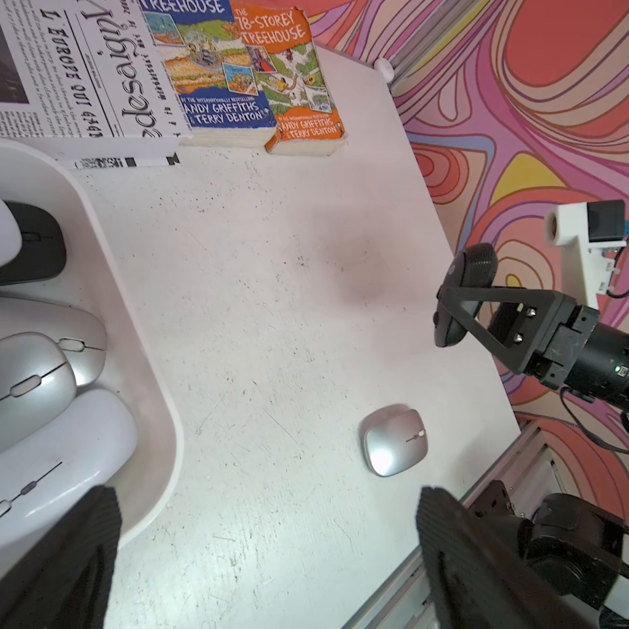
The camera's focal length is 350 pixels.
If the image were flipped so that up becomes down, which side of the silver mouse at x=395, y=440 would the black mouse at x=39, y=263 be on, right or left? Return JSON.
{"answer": "left"}
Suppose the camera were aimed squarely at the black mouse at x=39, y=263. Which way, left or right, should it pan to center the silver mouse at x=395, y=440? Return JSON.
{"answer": "right"}
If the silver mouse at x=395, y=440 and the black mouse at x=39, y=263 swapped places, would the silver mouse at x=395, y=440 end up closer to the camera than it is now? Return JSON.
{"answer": "yes"}
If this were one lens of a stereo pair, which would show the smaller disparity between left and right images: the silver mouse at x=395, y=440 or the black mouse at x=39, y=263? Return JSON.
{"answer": "the silver mouse"}
